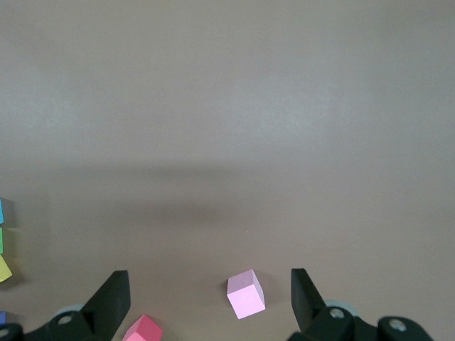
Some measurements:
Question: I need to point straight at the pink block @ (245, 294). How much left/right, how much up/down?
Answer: Right 1.9 inches, then down 9.0 inches.

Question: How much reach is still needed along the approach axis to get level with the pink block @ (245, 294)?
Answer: Roughly 14.1 inches.

